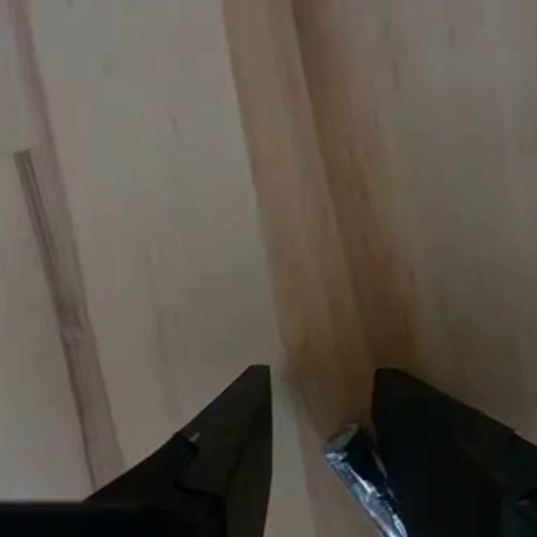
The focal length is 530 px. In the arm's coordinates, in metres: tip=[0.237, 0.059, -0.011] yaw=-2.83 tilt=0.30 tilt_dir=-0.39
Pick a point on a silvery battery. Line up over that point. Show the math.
Silvery battery: pixel (358, 479)
Where the gripper would land: (324, 390)
Offset right in the picture: about 0.008 m
Offset up in the picture: about -0.014 m
Picture right, in the arm's axes = (cos(yaw), sin(yaw)) = (cos(-2.83), sin(-2.83)) = (-0.952, -0.307)
Picture up, in the arm's axes = (-sin(yaw), cos(yaw)) = (0.307, -0.952)
Move = offset right * picture right + offset up * picture up = 0.008 * (-0.952, -0.307) + (-0.014) * (0.307, -0.952) = (-0.012, 0.011) m
Target = tip + move = (0.237, 0.059) + (-0.012, 0.011) = (0.225, 0.070) m
Length of the move = sqrt((-0.012)^2 + 0.011^2) = 0.016 m
Lined up before moving (within 0.02 m)? 0.016 < 0.02, so yes
